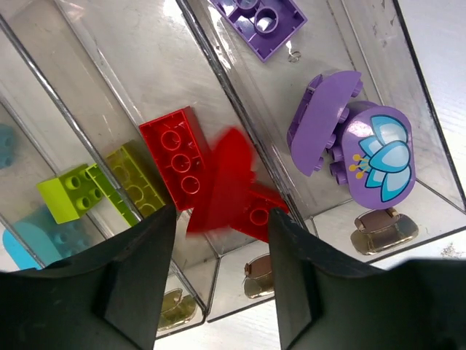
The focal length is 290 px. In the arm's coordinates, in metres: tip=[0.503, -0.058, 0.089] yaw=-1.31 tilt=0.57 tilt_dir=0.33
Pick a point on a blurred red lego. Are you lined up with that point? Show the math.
Blurred red lego: pixel (226, 183)
Where the gripper would land: (223, 190)
Offset right in the picture ≈ 0.002 m
Offset up in the picture ≈ 0.005 m
Picture right, in the arm's axes = (cos(yaw), sin(yaw)) = (cos(-1.31), sin(-1.31)) = (0.258, -0.966)
Picture up, in the arm's axes = (-sin(yaw), cos(yaw)) = (0.966, 0.258)
Move = offset right * picture right + offset up * picture up = 0.002 * (0.258, -0.966) + 0.005 * (0.966, 0.258) = (0.005, -0.001) m
Target = tip + move = (0.503, -0.058) + (0.005, -0.001) = (0.508, -0.059) m
Distance to move = sqrt(0.005^2 + (-0.001)^2) = 0.005 m
Lined up (within 0.02 m)? 0.005 < 0.02, so yes
